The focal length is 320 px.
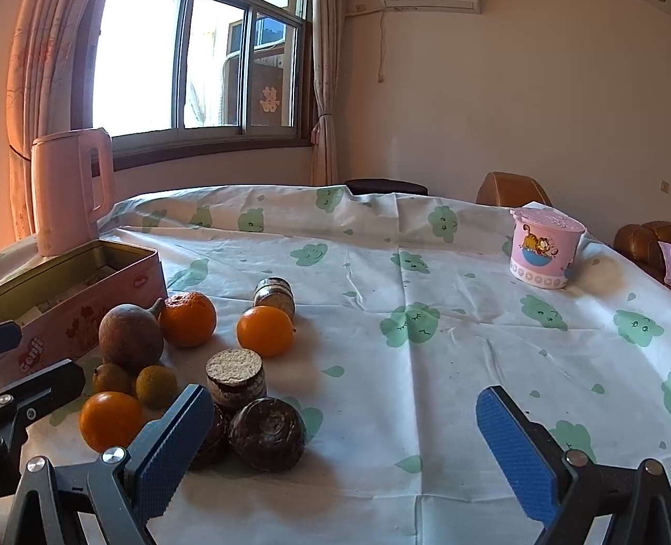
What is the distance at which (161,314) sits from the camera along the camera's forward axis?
0.681 ft

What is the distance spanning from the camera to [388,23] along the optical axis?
203.4 cm

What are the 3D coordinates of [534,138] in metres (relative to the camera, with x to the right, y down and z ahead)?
(1.466, -1.028, 1.901)

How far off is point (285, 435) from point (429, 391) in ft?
0.320

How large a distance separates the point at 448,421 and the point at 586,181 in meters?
2.578

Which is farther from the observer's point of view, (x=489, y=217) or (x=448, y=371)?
(x=489, y=217)

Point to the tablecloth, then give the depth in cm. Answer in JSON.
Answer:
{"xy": [444, 353], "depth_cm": 21.9}

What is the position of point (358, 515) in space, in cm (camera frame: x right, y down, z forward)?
(0.9, 10.4, 10.9)

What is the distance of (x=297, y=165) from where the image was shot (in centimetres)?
228.2

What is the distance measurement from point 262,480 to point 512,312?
26.6cm

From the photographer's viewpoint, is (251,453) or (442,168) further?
(442,168)

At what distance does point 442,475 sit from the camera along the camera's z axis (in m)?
0.125

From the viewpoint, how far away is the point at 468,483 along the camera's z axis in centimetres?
11.9

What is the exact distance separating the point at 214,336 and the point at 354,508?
0.547ft

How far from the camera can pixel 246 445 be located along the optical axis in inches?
4.95

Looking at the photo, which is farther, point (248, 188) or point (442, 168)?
point (442, 168)

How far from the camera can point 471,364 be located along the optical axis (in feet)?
0.685

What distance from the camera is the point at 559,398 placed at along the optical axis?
17.0cm

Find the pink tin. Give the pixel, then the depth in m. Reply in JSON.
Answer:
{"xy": [80, 296], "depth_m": 0.190}
